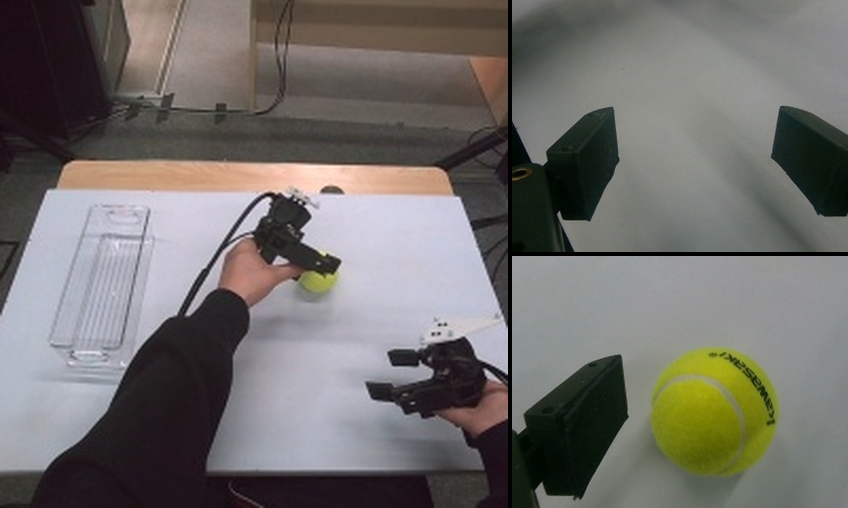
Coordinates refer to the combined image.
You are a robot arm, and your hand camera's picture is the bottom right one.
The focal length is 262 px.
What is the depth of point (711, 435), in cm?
10.9
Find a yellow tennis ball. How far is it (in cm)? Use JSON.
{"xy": [715, 412], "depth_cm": 11.0}
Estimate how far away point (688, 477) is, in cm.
15.6
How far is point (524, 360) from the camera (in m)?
0.16
